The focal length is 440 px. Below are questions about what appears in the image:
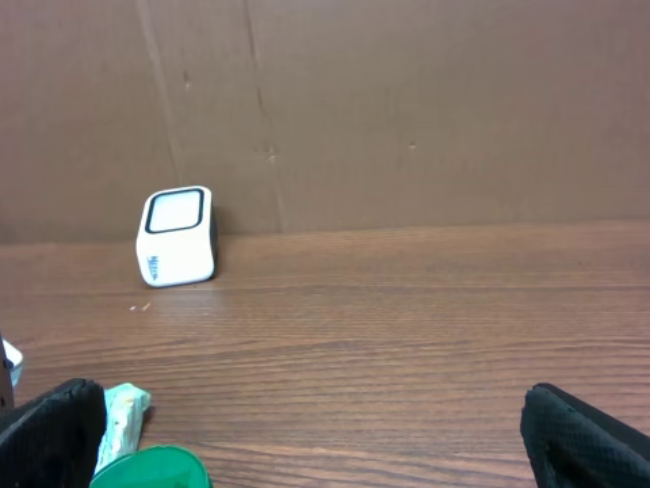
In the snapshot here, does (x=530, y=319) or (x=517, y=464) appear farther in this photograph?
(x=530, y=319)

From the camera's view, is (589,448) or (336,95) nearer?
(589,448)

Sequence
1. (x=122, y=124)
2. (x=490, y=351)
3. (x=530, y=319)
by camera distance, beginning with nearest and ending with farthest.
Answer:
(x=490, y=351) < (x=530, y=319) < (x=122, y=124)

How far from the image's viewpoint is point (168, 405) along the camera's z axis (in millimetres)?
357

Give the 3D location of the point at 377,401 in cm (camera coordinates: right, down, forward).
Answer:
(4.0, 12.2, 33.9)

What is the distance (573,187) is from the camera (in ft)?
1.88

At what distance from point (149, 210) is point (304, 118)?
23.6 cm

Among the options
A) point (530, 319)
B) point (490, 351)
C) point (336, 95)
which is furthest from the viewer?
point (336, 95)

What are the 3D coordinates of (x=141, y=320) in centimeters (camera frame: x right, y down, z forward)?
(-20.3, 8.4, 47.9)

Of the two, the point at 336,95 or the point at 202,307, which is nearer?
the point at 202,307

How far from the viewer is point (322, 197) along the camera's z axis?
0.63 m

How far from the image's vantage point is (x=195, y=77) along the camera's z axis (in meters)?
0.58

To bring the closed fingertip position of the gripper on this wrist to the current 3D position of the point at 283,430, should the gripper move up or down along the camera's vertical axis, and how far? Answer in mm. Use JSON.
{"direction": "down", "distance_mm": 103}

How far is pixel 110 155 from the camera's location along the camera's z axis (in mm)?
648

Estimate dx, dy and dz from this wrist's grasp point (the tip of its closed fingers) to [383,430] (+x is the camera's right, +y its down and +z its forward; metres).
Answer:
(0.044, 0.099, 0.220)

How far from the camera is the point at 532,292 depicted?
1.482 feet

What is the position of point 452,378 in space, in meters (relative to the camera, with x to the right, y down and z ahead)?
(0.102, 0.108, 0.353)

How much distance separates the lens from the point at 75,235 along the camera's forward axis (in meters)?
0.72

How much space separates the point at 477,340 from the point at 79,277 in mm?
514

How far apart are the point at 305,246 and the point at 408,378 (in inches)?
11.28

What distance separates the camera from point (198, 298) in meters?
0.51

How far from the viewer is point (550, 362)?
0.36m

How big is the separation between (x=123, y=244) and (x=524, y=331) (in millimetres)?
578

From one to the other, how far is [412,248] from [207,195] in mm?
277

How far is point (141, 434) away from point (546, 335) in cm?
34.6

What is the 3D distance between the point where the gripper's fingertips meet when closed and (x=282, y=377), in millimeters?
292

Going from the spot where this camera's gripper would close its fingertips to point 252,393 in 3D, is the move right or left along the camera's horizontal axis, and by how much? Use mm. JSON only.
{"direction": "left", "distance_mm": 57}
